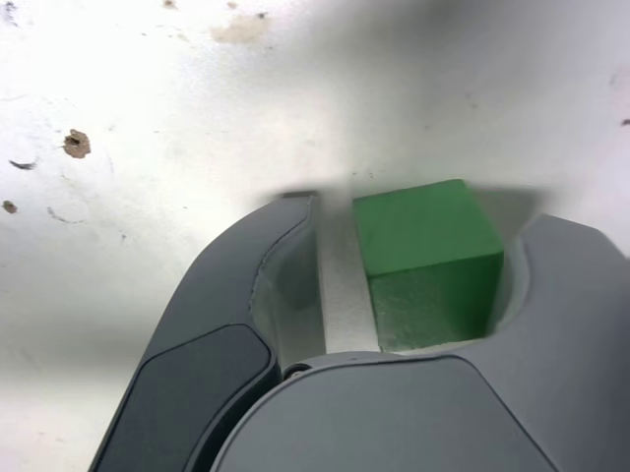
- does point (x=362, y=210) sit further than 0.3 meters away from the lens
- No.
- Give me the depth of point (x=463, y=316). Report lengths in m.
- 0.114 meters.
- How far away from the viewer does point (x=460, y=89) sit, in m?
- 0.115 meters.
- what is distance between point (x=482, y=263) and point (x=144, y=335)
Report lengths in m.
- 0.158 meters.
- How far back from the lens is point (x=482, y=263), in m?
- 0.104 meters.
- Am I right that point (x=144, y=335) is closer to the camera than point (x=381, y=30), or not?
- No.
